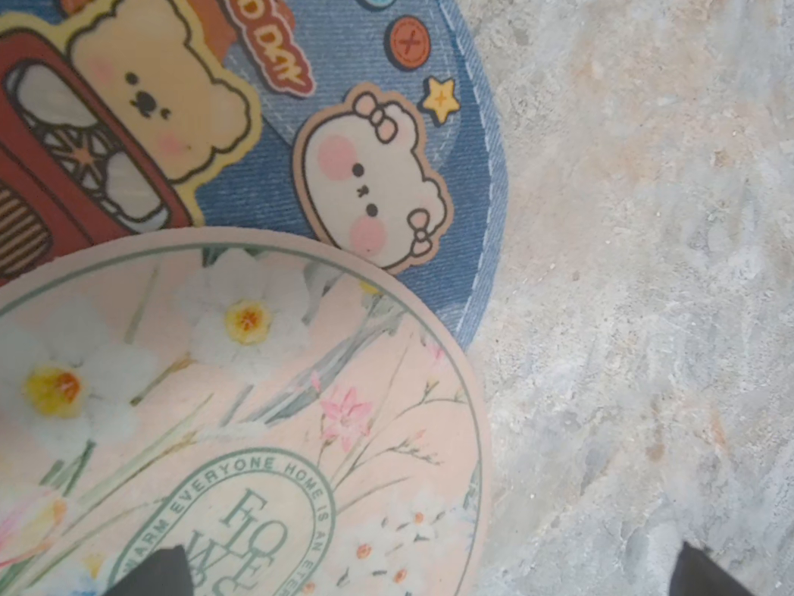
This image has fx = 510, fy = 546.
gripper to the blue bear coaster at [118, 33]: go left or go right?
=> For the blue bear coaster at [118, 33], it's left.
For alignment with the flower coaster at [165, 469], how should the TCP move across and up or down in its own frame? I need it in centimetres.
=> Go 7.4cm left and 2.0cm down.
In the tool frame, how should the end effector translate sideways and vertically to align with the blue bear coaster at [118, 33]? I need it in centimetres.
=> The gripper should go 7.4cm left and 8.0cm up.
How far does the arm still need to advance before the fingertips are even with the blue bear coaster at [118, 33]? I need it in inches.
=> About 2.6in along the axis.
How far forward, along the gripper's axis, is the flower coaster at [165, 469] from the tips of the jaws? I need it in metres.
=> I'd say 0.037m.
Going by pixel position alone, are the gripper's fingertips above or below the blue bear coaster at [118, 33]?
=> The gripper's fingertips appear below the blue bear coaster at [118, 33] in the photo.
